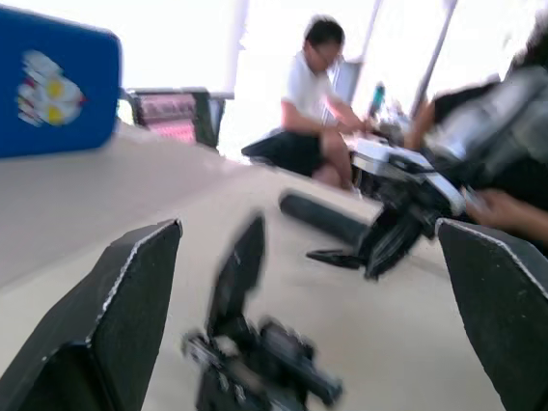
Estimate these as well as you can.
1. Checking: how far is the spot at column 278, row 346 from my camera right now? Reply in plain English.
The distance between the lens and the spot at column 278, row 346 is 20.4 cm.
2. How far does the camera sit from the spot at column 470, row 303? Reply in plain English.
From where the picture was taken, the spot at column 470, row 303 is about 8.6 cm away.
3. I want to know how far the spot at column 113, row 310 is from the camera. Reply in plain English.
The distance from the camera to the spot at column 113, row 310 is 6.4 cm.
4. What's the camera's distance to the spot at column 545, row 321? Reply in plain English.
Measured from the camera, the spot at column 545, row 321 is 6.2 cm away.
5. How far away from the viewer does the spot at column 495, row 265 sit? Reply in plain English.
The spot at column 495, row 265 appears at a camera distance of 7.6 cm.
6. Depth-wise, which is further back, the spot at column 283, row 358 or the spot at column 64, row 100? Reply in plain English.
Given the spot at column 283, row 358 and the spot at column 64, row 100, the farther one from the lens is the spot at column 64, row 100.
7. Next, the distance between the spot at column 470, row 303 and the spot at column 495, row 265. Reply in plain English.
The vector from the spot at column 470, row 303 to the spot at column 495, row 265 has a length of 1.4 cm.
